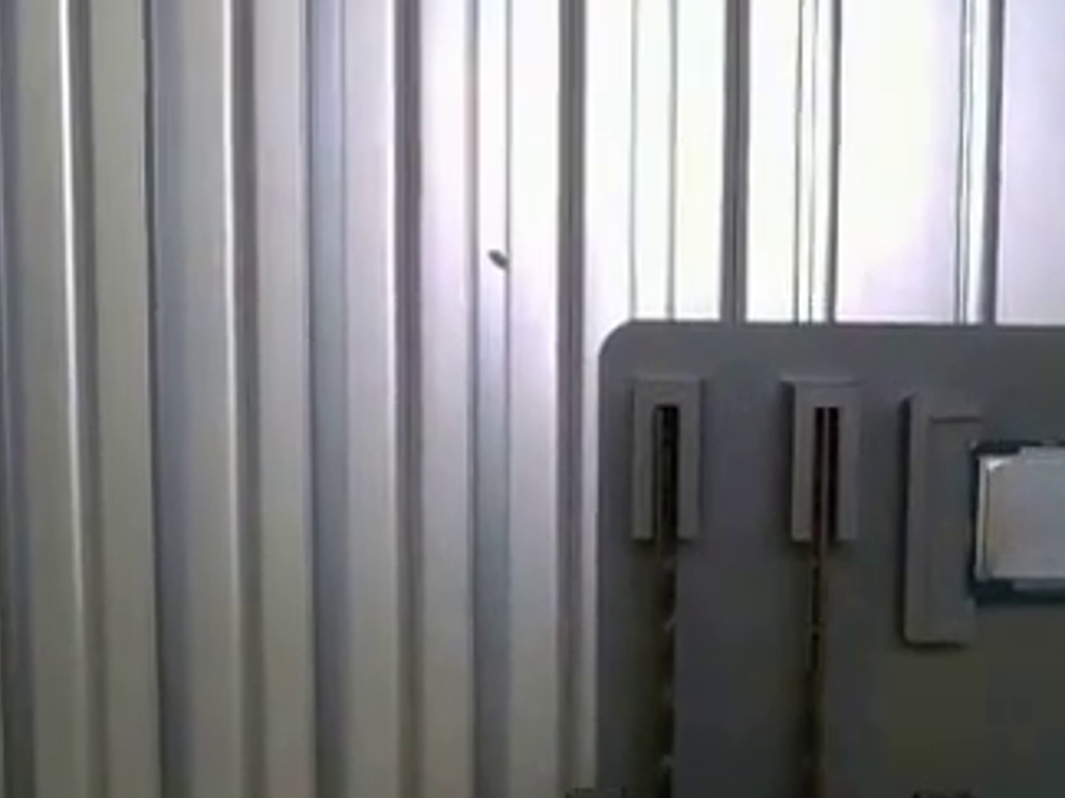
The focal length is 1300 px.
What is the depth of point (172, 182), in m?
0.315
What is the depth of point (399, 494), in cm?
32.0
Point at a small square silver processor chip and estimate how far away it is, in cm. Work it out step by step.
Location: (1046, 500)
Endpoints: (1046, 444), (1046, 592)
Span in the image = 592 - 444 = 148 px
Physical span ≈ 3.5 cm
Depth = focal length · physical span / span in the image = 1300 · 3.5 / 148 = 30.7 cm
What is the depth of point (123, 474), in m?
0.319
